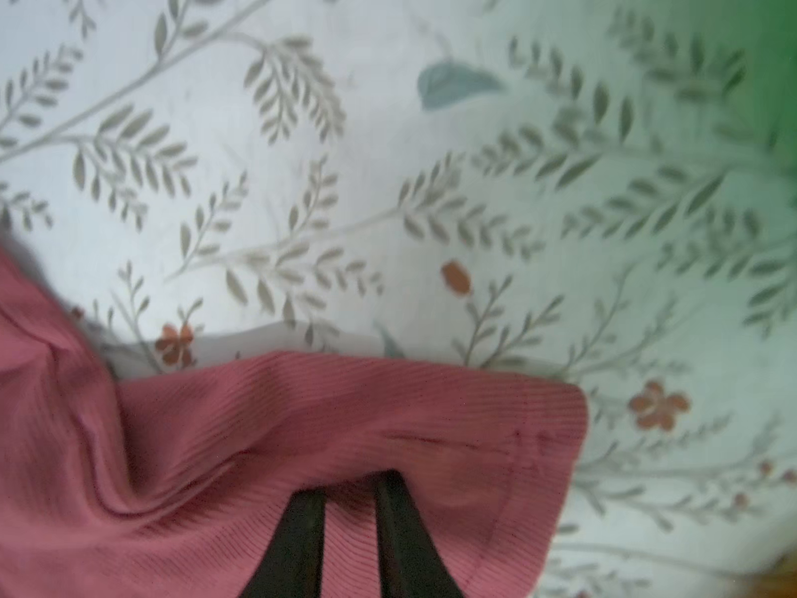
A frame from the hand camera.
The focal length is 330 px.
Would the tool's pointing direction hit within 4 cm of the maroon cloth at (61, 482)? no
